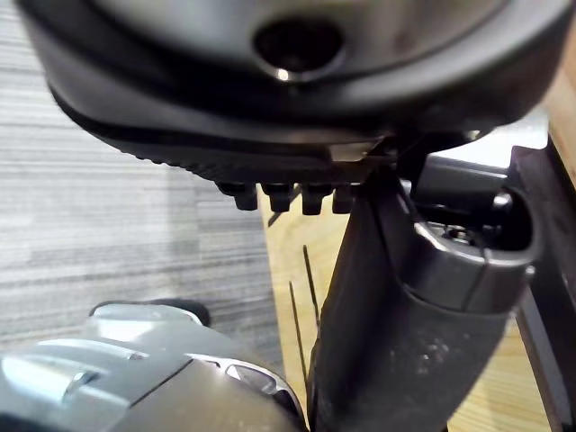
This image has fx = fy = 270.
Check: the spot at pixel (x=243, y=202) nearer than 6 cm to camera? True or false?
false
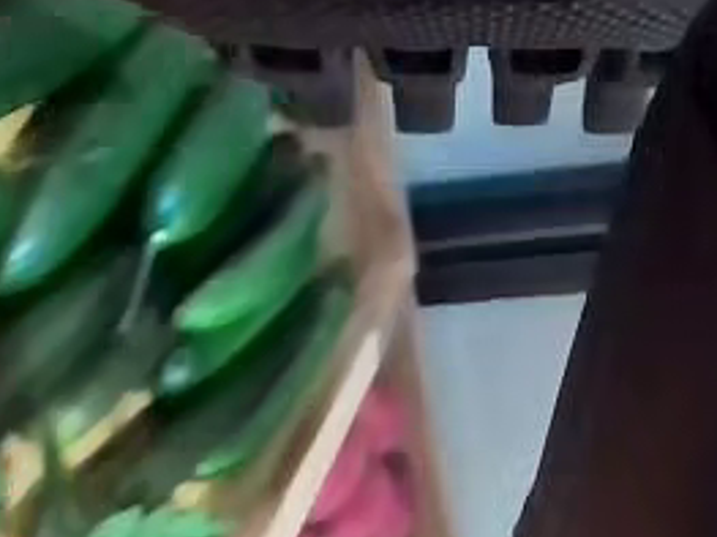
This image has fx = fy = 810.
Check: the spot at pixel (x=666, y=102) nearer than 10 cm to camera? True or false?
true
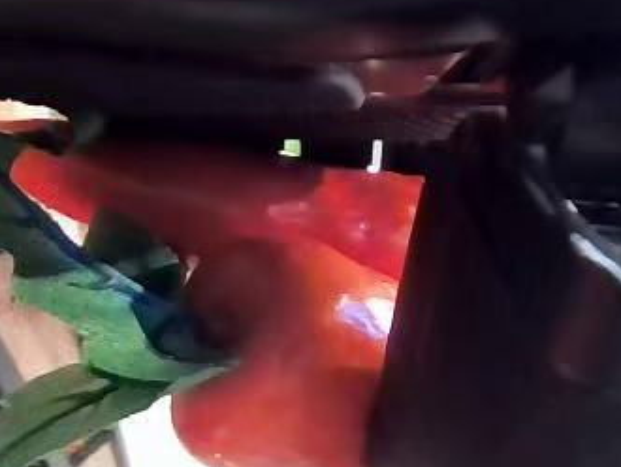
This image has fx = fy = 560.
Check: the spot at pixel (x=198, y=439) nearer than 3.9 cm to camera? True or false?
false
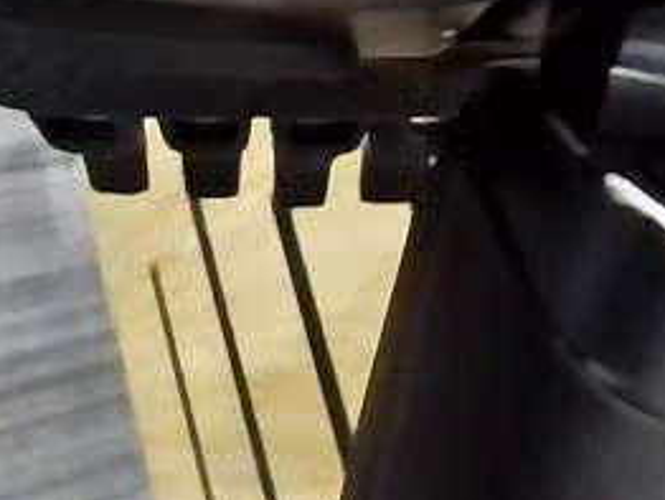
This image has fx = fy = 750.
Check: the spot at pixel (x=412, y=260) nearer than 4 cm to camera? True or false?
false
